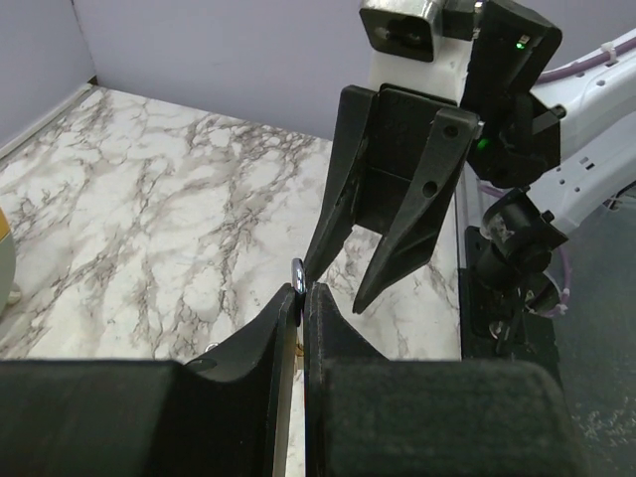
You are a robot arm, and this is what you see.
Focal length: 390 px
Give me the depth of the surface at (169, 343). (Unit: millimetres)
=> 439 millimetres
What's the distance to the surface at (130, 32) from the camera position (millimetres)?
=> 716 millimetres
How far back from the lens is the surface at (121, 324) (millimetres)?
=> 447 millimetres
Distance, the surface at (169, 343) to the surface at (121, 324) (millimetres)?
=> 62 millimetres
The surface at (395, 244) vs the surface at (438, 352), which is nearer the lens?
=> the surface at (395, 244)
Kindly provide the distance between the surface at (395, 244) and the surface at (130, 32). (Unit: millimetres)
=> 748 millimetres
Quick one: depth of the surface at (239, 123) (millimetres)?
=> 739 millimetres
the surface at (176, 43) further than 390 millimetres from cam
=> yep
